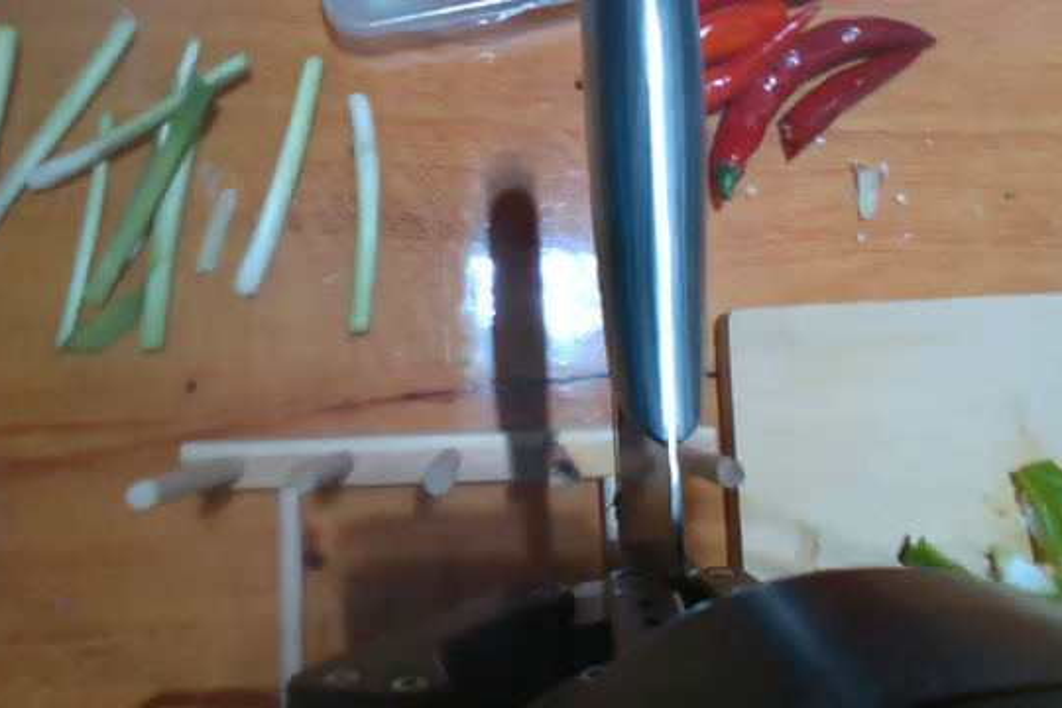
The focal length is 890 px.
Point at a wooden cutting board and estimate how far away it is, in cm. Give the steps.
Pixel: (897, 400)
Opposite edges: (913, 301), (924, 534)
Apparent size = √((924 − 913)² + (534 − 301)²) = 233 px
True size ≈ 9.2 cm
Depth = focal length × true size / apparent size = 890 × 9.2 / 233 = 35.1 cm
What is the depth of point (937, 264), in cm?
37.6
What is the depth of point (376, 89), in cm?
37.9
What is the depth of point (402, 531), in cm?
36.6
